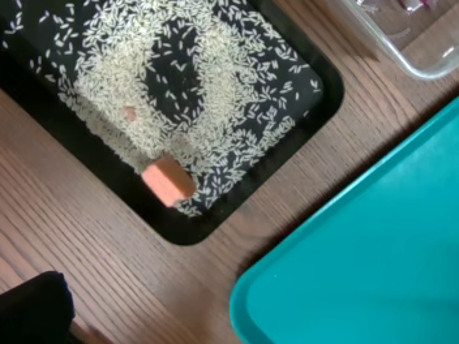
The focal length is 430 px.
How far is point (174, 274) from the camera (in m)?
0.378
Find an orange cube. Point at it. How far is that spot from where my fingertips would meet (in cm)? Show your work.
Where the fingertips would meet: at (268, 295), depth ≈ 9.5 cm
Orange cube: at (168, 179), depth ≈ 32.3 cm
Forward = object depth − fingertip depth = 32.3 − 9.5 = 22.8 cm
Right of the fingertips ≈ -7.8 cm
Down from the fingertips ≈ -0.8 cm
Total distance = √(forward² + right² + down²) = √(22.8² + (-7.8)² + (-0.8)²) = 24.1 cm
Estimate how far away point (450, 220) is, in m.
0.371
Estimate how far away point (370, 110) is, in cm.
35.6
